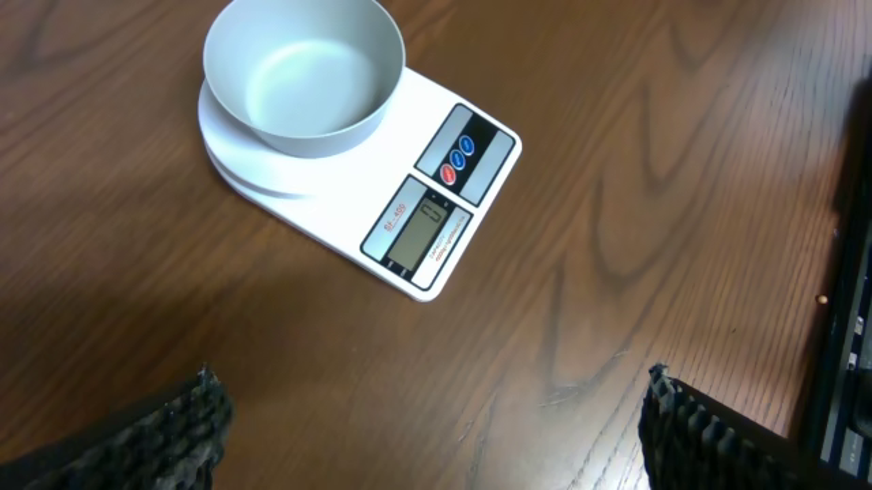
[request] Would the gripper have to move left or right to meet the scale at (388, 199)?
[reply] left
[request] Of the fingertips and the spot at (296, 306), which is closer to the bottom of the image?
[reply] the fingertips
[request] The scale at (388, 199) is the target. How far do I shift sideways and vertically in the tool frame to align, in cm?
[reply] left 3.5, down 3.6
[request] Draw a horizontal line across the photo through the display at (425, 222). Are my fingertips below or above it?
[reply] below
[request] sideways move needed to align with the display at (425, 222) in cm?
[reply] left 1.0
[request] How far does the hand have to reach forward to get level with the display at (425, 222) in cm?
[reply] 21.7
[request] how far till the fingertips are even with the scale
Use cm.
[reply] 22.3
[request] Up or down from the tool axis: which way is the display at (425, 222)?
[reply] down
